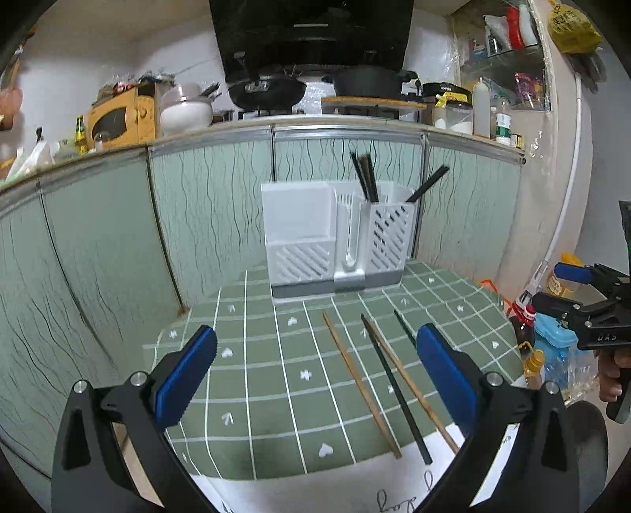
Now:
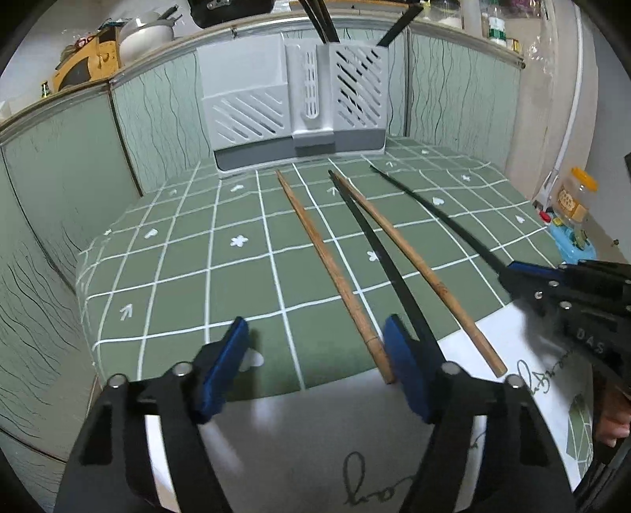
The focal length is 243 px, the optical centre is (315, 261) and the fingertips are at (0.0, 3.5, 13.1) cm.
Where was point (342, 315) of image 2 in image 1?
[373, 425]
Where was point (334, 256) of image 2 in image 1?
[368, 390]
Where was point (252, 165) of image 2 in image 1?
[299, 297]
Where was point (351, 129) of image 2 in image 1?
[378, 272]
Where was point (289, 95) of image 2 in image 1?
[335, 247]
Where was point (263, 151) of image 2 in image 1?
[310, 288]
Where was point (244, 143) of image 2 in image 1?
[296, 282]
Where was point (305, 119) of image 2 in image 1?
[345, 265]
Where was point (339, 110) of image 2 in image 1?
[371, 259]
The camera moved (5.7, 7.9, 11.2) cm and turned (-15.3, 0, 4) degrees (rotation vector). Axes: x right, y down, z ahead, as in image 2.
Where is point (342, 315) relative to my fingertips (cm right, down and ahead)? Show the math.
Match in image 1: (373, 425)
Lens distortion: too large to triangulate
Depth by eye ~ 13.9 cm
Right of the camera = (x - centre x) * depth / focal length = (342 - 315) * 13.9 / 243 = 1.5 cm
Down from the camera = (y - centre y) * depth / focal length = (315 - 261) * 13.9 / 243 = 3.1 cm
Offset = (right, down, depth) - fingertips = (1.5, 3.1, 13.9) - (0.0, 3.5, 13.1) = (1.5, -0.4, 0.8) cm
Is that point where the fingertips would close? maybe
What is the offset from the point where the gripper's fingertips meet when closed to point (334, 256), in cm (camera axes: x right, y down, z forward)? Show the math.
Match in image 1: (368, 390)
Lens distortion: too large to triangulate
Depth by eye ~ 17.2 cm
Right of the camera = (x - centre x) * depth / focal length = (334 - 315) * 17.2 / 243 = 1.3 cm
Down from the camera = (y - centre y) * depth / focal length = (256 - 261) * 17.2 / 243 = -0.4 cm
Offset = (right, down, depth) - fingertips = (1.3, -0.4, 17.2) - (0.0, 3.5, 13.1) = (1.3, -3.9, 4.1) cm
Is that point where the fingertips would close? no
